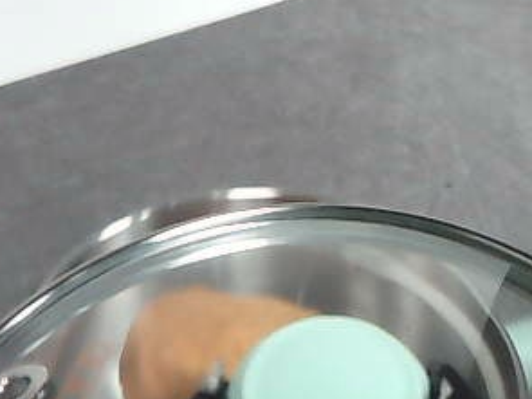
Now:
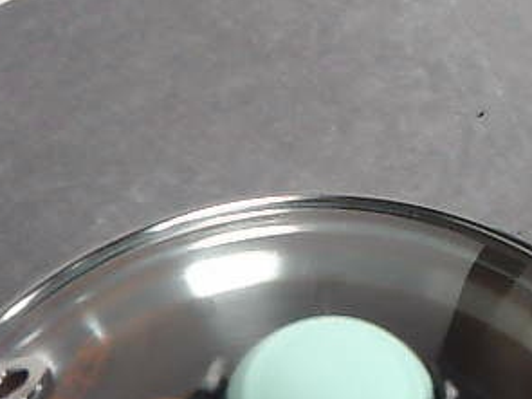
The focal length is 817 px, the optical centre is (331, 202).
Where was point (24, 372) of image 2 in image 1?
moved
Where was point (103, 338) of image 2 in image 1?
moved
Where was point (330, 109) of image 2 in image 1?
[330, 167]
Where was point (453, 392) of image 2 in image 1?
on the gripper
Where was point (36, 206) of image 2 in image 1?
[95, 210]
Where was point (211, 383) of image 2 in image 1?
on the gripper
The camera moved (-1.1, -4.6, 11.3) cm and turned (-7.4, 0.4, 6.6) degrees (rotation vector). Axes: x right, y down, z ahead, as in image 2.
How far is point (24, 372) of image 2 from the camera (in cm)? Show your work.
In image 1: it moved, so can't triangulate
Estimated depth ≈ 17.2 cm
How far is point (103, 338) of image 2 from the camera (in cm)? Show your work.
In image 1: it moved, so can't triangulate
Estimated depth ≈ 18.1 cm
